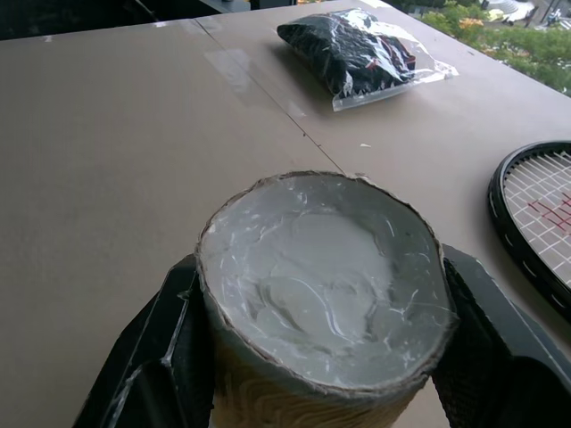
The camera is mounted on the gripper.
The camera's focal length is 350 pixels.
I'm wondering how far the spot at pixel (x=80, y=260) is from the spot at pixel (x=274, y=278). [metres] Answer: 0.238 m
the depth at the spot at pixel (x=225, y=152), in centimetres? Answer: 34.5 cm
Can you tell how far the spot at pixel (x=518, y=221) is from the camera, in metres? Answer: 0.294 m
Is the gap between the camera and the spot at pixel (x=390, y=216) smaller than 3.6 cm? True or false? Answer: False
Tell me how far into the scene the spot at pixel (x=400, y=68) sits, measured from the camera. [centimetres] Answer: 40.9 cm
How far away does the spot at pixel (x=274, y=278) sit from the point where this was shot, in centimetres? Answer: 7.3 cm
